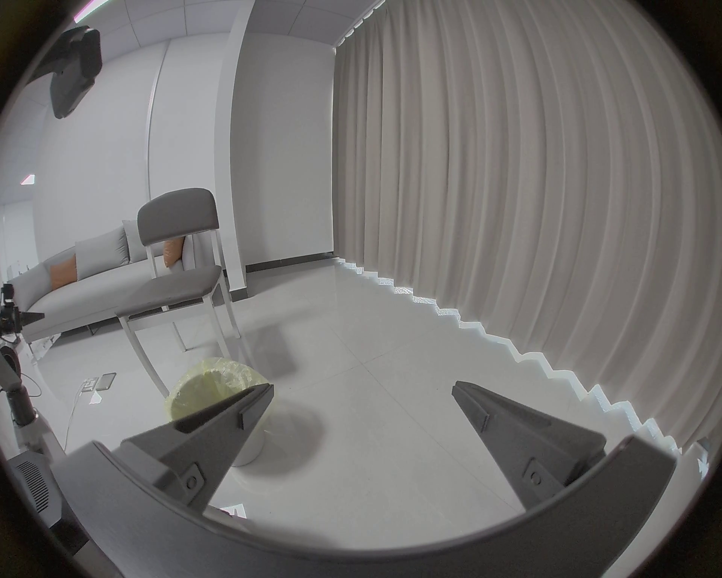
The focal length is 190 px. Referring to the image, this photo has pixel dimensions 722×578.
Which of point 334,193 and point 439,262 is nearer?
point 439,262

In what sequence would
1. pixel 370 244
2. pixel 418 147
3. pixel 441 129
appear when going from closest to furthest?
pixel 441 129, pixel 418 147, pixel 370 244

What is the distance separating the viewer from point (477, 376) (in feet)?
2.393

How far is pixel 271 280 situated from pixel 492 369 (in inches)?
74.01

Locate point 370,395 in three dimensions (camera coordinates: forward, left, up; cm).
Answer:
(68.3, -3.9, -39.9)

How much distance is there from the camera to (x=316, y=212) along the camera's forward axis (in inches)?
87.79

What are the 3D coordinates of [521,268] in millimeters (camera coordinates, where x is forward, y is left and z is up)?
(762, -764, 102)

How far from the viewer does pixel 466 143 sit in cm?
84.5

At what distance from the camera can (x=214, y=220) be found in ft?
2.389

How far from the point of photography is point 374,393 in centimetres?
69.2

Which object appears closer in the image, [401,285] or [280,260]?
[401,285]

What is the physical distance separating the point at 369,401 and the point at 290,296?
1076 mm

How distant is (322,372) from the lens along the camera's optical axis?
0.789 m

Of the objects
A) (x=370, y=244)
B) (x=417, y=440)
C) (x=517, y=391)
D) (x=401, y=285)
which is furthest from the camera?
(x=370, y=244)

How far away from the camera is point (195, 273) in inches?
25.98

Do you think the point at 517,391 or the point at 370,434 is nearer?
the point at 370,434

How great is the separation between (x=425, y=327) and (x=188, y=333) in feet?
4.872

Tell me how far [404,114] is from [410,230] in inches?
33.71

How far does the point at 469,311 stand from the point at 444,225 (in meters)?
0.558

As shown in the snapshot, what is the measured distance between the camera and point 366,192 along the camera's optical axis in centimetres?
164.5

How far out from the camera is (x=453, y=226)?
1.032m

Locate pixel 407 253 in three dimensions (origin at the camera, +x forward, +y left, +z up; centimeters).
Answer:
(144.7, -35.6, 27.4)

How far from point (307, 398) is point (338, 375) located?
0.546ft
